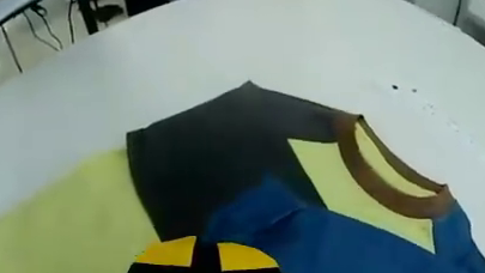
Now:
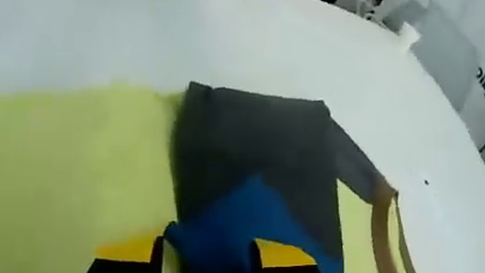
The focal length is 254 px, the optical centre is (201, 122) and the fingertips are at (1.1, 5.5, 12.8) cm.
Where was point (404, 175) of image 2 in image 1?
[365, 94]
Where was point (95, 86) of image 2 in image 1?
[68, 170]
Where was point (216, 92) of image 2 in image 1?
[148, 131]
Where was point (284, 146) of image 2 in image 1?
[223, 140]
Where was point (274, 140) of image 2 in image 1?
[212, 140]
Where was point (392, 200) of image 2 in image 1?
[356, 126]
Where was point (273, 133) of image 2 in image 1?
[209, 135]
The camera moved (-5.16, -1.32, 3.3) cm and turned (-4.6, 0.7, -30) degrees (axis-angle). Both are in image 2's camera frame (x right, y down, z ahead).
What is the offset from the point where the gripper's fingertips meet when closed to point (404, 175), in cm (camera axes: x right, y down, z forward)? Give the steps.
Same point in image 1: (365, 94)
Lens distortion: too large to triangulate
Depth by eye ≈ 22.4 cm
Right of the camera ≈ 23.9 cm
Down from the camera ≈ 6.2 cm
From the fingertips = (right, down, depth) - fingertips = (23.9, 6.2, 22.4) - (1.1, 5.5, 12.8) = (22.8, 0.7, 9.6) cm
Between the fingers? no
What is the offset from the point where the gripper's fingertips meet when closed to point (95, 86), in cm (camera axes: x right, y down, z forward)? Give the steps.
Same point in image 1: (68, 170)
Lens distortion: too large to triangulate
Depth by eye ≈ 18.3 cm
Right of the camera ≈ -8.2 cm
Down from the camera ≈ -2.8 cm
From the fingertips = (right, down, depth) - fingertips = (-8.2, -2.8, 18.3) - (1.1, 5.5, 12.8) = (-9.3, -8.3, 5.5) cm
Between the fingers? no
